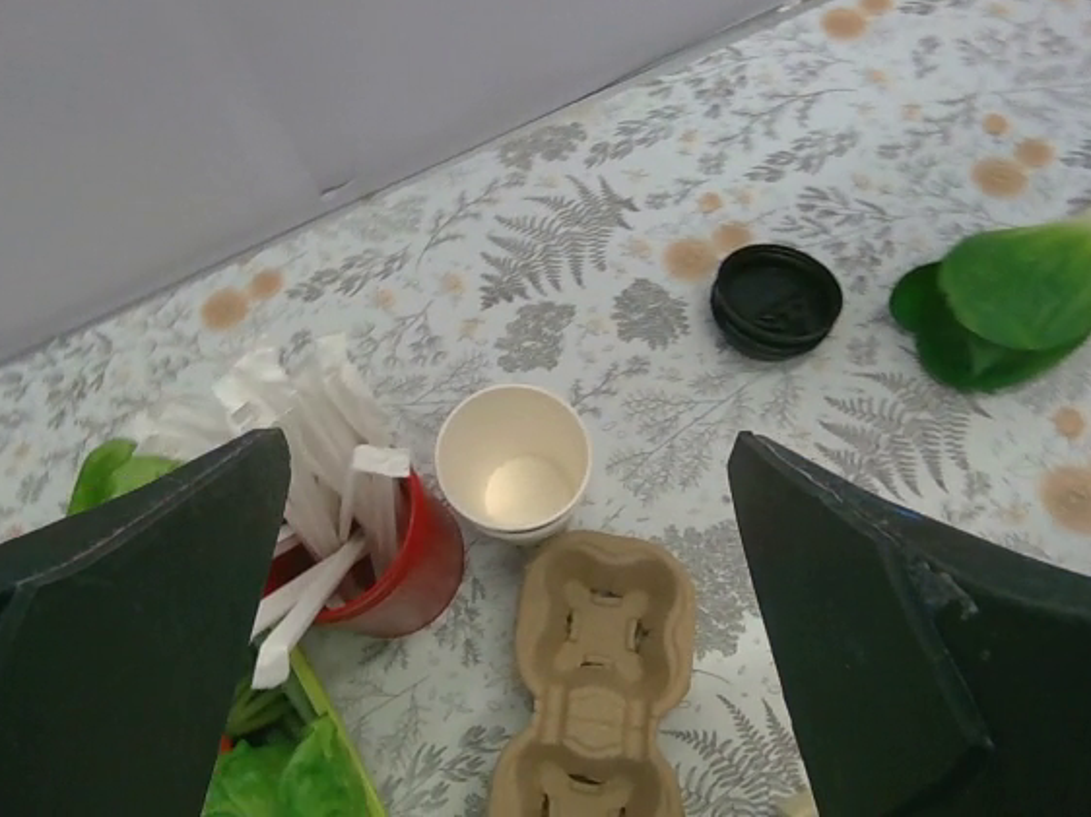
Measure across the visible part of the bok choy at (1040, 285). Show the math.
Real size ≈ 9.3 cm
Opposite edges: (1017, 228), (1068, 353)
Apparent size = √((1068 - 1017)² + (353 - 228)²) = 135 px
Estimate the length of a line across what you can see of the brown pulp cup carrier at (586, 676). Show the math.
Real size ≈ 9.6 cm
Opposite edges: (521, 672), (688, 683)
Apparent size = √((688 - 521)² + (683 - 672)²) = 167 px
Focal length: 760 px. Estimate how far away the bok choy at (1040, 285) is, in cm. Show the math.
Distance = focal length × real size / apparent size = 760 × 9.3 / 135 = 52.4 cm
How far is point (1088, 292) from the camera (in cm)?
50.8
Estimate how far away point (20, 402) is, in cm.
62.5
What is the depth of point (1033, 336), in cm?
49.9
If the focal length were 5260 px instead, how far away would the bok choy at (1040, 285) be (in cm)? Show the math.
Distance = focal length × real size / apparent size = 5260 × 9.3 / 135 = 362.4 cm
